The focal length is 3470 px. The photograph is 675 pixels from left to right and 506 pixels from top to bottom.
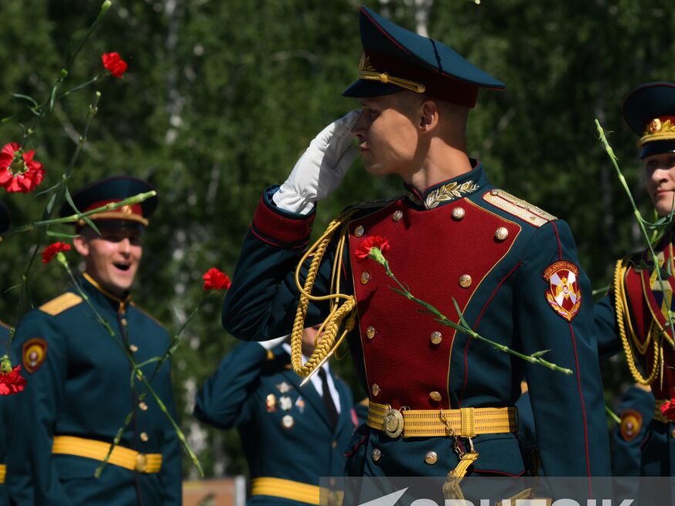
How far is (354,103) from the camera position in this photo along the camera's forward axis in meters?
36.6

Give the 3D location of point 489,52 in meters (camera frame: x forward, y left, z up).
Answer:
(45.15, -1.97, 2.60)

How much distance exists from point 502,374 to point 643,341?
333 cm

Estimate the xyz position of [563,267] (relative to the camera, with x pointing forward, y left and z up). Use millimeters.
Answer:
(9824, -638, -42)

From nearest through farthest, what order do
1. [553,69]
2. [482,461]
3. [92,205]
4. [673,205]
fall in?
1. [482,461]
2. [673,205]
3. [92,205]
4. [553,69]

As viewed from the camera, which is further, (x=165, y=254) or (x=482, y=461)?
(x=165, y=254)

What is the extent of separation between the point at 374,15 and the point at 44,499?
18.5 ft

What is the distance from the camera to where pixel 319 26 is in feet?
164

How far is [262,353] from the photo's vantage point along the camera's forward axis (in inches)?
686

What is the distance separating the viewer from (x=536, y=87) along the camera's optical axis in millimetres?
46377

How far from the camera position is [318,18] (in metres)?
49.8

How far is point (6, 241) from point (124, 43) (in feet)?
14.4

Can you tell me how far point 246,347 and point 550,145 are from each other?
2875 centimetres

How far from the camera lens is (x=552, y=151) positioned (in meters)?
45.8

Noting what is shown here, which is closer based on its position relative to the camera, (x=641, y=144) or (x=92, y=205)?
(x=641, y=144)

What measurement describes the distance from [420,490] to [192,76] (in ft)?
126

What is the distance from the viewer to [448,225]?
10.1 metres

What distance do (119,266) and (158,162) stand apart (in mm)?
28031

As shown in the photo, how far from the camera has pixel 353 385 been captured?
45374 millimetres

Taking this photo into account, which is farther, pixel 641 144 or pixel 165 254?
pixel 165 254

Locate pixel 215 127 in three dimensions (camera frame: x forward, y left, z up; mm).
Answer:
(45241, 1591, 1631)

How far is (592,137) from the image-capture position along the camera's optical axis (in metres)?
45.4

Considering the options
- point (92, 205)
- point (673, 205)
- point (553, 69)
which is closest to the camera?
point (673, 205)
